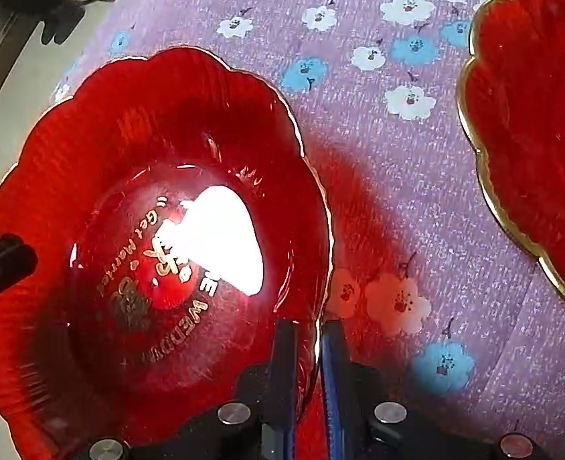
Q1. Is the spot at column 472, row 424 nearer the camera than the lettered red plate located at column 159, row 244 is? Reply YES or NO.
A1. YES

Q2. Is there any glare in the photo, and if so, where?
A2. Yes, bright glare near the dish's center.

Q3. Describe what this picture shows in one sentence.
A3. A dark gripper is at the edge of a shiny, see-through red dish with a scalloped gold rim and gold lettering, on a purple cloth with white and blue flowers, with part of another red, gold-rimmed piece at the right.

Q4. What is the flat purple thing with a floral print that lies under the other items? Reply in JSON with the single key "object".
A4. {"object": "tablecloth"}

